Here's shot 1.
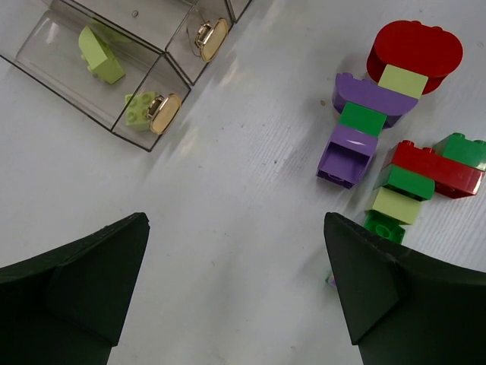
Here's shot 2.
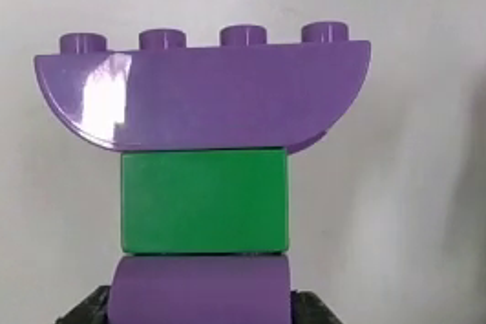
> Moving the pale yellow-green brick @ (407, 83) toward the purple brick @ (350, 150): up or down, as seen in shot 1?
down
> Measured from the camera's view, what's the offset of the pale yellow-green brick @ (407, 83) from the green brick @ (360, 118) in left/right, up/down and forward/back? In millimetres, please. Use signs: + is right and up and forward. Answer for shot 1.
35, 26, -3
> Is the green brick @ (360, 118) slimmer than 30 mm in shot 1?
Yes.
